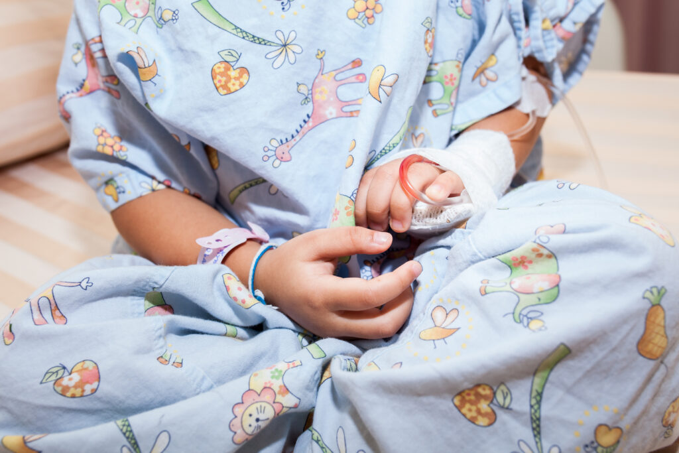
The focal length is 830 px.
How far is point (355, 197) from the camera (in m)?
0.594
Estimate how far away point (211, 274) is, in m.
0.583
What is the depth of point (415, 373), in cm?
49.6
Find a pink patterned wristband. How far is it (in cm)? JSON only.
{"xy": [227, 243], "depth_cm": 63.0}
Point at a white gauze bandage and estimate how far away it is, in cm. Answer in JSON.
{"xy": [475, 174], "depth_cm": 58.5}
